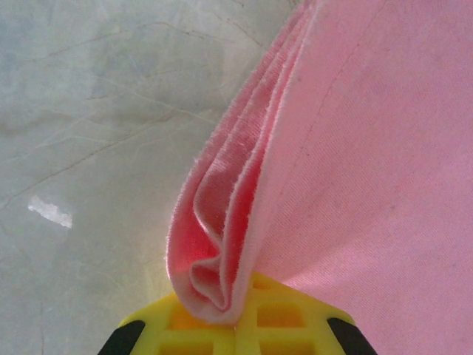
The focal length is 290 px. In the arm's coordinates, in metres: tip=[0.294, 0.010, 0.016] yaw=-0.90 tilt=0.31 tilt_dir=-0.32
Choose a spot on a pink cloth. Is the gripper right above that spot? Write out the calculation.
Pink cloth: pixel (329, 185)
Where the gripper would land: (234, 288)
Offset right in the image ≈ 0.027 m
Offset up in the image ≈ 0.034 m
Image right, in the arm's axes = (cos(yaw), sin(yaw)) = (cos(-0.90), sin(-0.90)) = (0.622, -0.783)
Image up, in the arm's axes = (-sin(yaw), cos(yaw)) = (0.783, 0.622)
Move = offset right × image right + offset up × image up = 0.027 × (0.622, -0.783) + 0.034 × (0.783, 0.622) = (0.043, 0.000) m
Goal = tip + move = (0.294, 0.010) + (0.043, 0.000) = (0.337, 0.010) m
Length of the move = √(0.043² + 0.000²) = 0.043 m
Lined up (within 0.02 m)? 0.043 ≥ 0.02, so no
